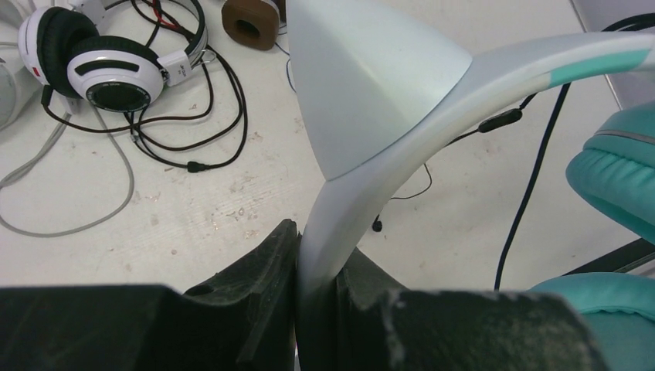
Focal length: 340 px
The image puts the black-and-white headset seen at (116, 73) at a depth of 36.6 centimetres.
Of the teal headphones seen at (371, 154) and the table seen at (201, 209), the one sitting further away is the table.
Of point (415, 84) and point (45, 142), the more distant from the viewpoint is point (45, 142).
